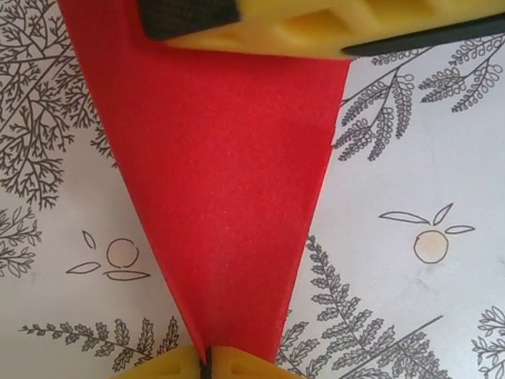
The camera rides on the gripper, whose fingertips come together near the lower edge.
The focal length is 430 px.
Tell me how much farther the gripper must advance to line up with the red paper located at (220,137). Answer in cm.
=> Approx. 2.7 centimetres.
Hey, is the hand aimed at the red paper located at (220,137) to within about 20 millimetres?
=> Nope
